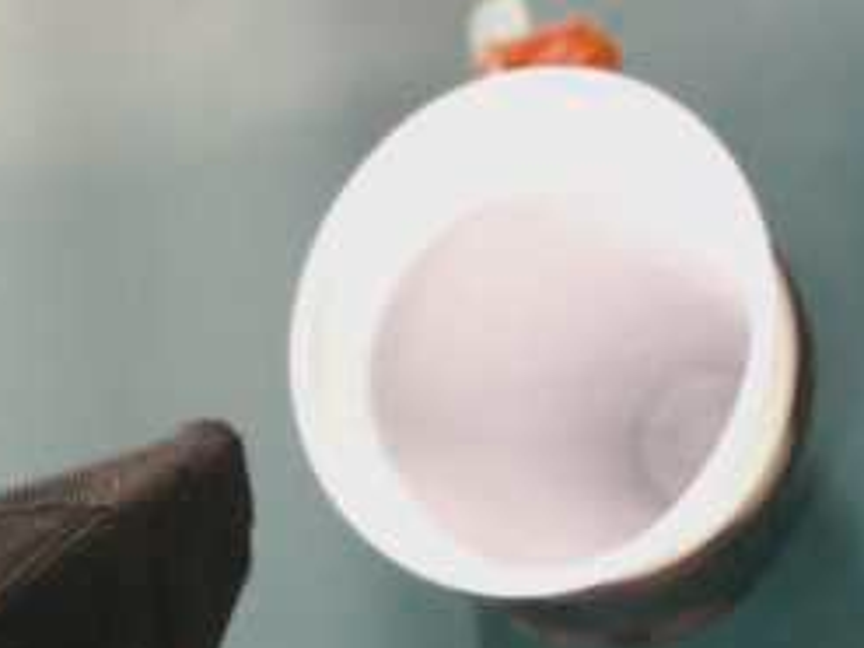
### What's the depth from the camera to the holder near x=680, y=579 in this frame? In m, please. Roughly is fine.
~0.35 m

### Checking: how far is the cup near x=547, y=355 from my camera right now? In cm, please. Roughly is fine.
~38 cm

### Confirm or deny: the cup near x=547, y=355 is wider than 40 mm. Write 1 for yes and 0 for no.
1

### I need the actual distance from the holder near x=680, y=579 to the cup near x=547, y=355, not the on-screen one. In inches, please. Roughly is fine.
~2 in

